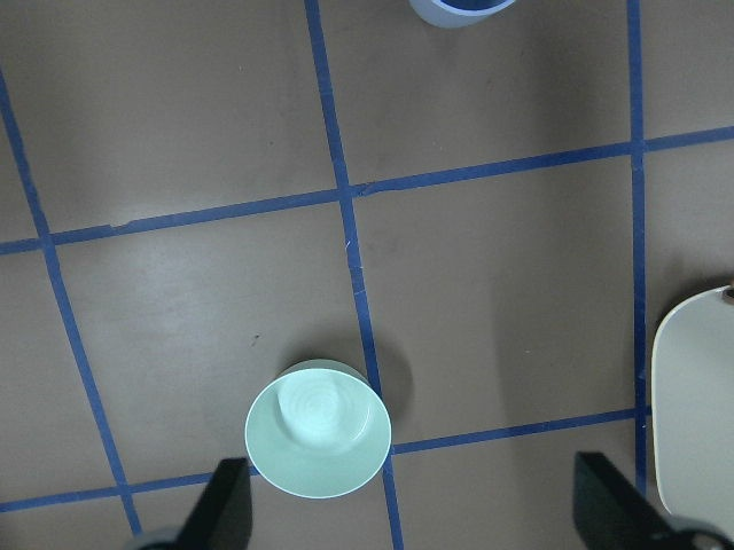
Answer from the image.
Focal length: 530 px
| true distance the surface at (235, 376) to the surface at (200, 88) | 24.0cm. |
| Distance (the surface at (219, 174), the surface at (120, 360)) | 18.6cm. |
| the surface at (219, 174) depth from viewpoint | 42.0cm. |
